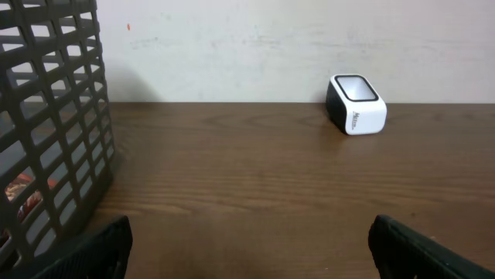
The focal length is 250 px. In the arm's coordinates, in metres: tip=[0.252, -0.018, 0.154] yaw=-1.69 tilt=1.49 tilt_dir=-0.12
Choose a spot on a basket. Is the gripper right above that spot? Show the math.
Basket: pixel (46, 139)
Going straight down, the gripper lands: below the image
Gap right in the image ~ -0.161 m
Gap up in the image ~ 0.106 m
Image right, in the arm's axes = (cos(yaw), sin(yaw)) = (cos(-1.69), sin(-1.69)) = (-0.119, -0.993)
Image up, in the arm's axes = (-sin(yaw), cos(yaw)) = (0.993, -0.119)
Move = gap right * image right + gap up * image up = -0.161 * (-0.119, -0.993) + 0.106 * (0.993, -0.119) = (0.124, 0.147) m
Target = tip + move = (0.252, -0.018) + (0.124, 0.147) = (0.376, 0.129) m
Length of the move = sqrt(0.124**2 + 0.147**2) = 0.192 m
Lined up (within 0.02 m)? 0.192 >= 0.02, so no
